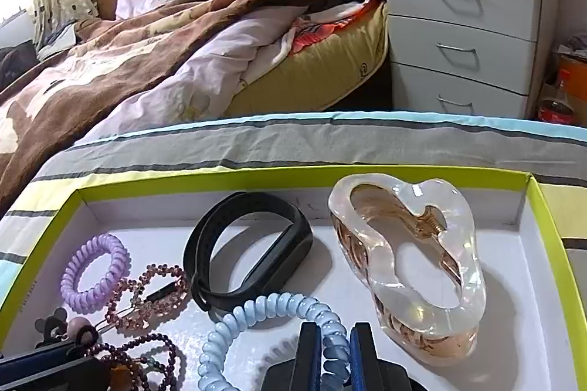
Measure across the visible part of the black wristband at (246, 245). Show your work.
Actual size ≈ 6.1 cm
Endpoints: (185, 271), (307, 221)
Apparent size = √((307 - 185)² + (271 - 221)²) = 132 px
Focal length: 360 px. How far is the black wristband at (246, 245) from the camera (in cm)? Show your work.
Distance = focal length × actual size / apparent size = 360 × 6.1 / 132 = 16.6 cm
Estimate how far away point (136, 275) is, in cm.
18.1
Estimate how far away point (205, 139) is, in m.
0.267
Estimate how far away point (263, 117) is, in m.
0.277
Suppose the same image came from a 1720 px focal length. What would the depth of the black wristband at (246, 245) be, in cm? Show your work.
Distance = focal length × actual size / apparent size = 1720 × 6.1 / 132 = 79.5 cm
